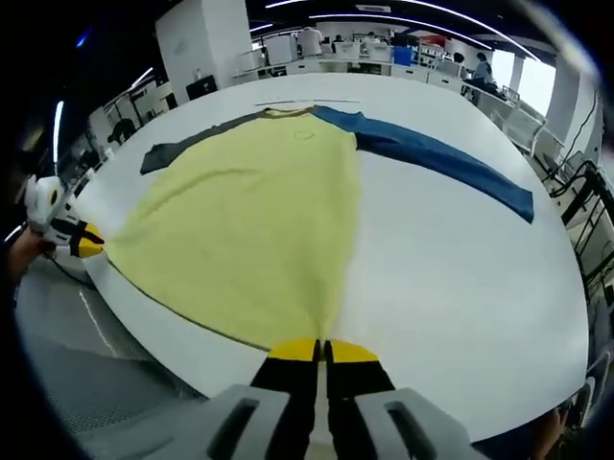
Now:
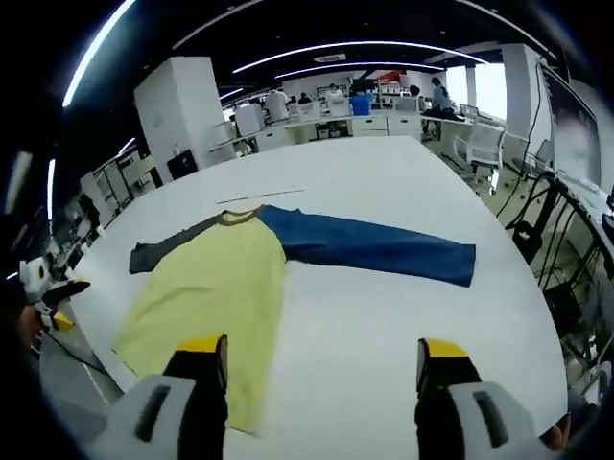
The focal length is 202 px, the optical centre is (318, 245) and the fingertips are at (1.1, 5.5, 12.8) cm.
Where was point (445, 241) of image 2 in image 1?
[507, 179]
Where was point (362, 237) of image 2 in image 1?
[435, 147]
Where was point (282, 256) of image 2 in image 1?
[353, 141]
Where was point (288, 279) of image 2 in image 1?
[361, 164]
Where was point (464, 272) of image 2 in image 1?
[524, 208]
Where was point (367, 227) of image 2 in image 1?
[437, 142]
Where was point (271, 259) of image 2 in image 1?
[339, 142]
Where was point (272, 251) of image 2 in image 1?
[340, 137]
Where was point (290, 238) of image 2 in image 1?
[356, 131]
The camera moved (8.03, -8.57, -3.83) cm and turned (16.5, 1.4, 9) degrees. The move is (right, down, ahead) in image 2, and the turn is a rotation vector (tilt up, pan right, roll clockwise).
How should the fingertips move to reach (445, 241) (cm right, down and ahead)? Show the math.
Same point in image 1: (507, 179)
Lens distortion: too large to triangulate
Estimated depth ~ 28.3 cm
Right of the camera ~ 20.7 cm
Down from the camera ~ -0.5 cm
Offset = (right, down, depth) - fingertips = (20.7, -0.5, 28.3) - (1.1, 5.5, 12.8) = (19.6, -6.0, 15.5) cm
Would closing now pinch that exact spot? no
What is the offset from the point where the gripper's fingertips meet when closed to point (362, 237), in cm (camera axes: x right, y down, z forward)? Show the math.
Same point in image 1: (435, 147)
Lens distortion: too large to triangulate
Estimated depth ~ 32.7 cm
Right of the camera = (x - centre x) * depth / focal length = (362 - 318) * 32.7 / 202 = 7.1 cm
Down from the camera = (y - centre y) * depth / focal length = (237 - 245) * 32.7 / 202 = -1.3 cm
Offset = (right, down, depth) - fingertips = (7.1, -1.3, 32.7) - (1.1, 5.5, 12.8) = (6.0, -6.8, 19.9) cm
Would closing now pinch that exact spot? no
